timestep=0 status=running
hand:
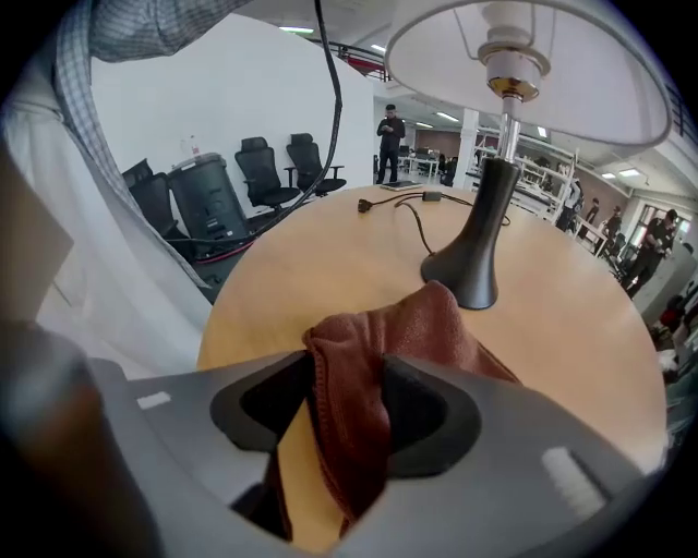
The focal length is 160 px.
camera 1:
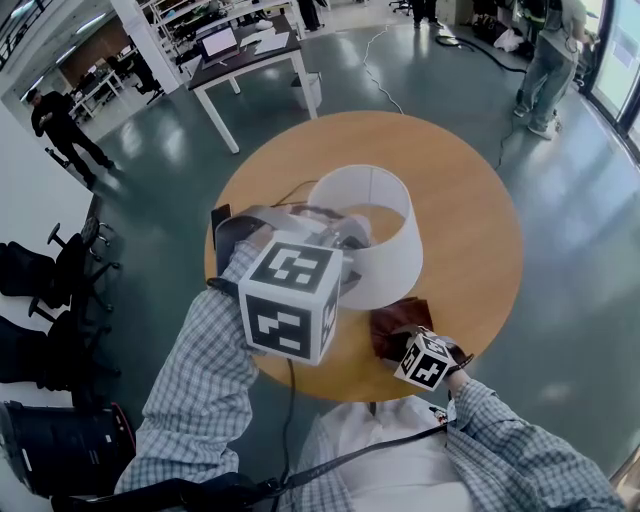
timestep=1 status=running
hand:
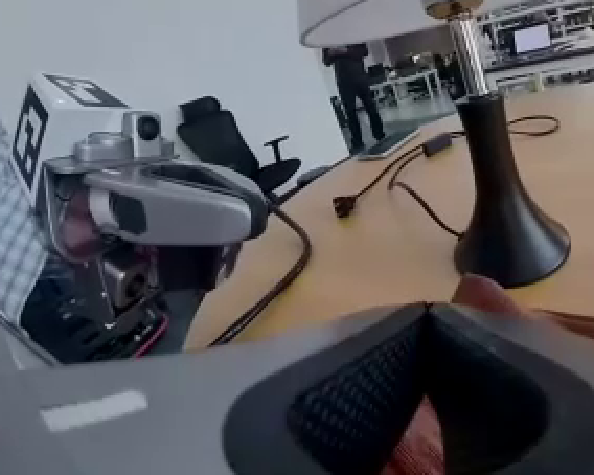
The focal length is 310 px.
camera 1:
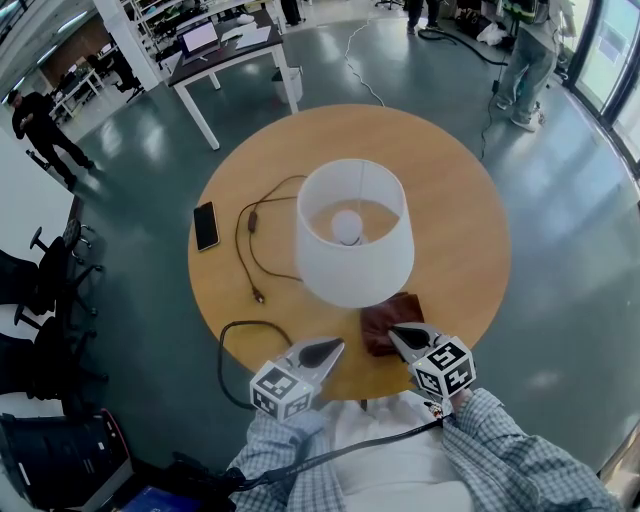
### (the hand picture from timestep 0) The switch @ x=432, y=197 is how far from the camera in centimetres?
39.9

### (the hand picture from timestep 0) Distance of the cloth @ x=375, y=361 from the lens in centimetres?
9.7

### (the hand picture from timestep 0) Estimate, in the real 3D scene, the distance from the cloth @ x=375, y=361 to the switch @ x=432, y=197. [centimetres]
45.7

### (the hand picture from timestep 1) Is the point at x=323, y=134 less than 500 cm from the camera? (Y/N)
Y

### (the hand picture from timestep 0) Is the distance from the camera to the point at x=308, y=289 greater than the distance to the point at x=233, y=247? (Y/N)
N

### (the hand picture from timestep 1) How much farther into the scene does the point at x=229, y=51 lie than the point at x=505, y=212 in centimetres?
224.5

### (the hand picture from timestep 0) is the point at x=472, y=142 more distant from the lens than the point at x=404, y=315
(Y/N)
Y

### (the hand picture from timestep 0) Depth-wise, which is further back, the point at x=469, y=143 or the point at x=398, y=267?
point at x=469, y=143

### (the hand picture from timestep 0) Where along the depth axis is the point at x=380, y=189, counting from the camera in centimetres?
50.6

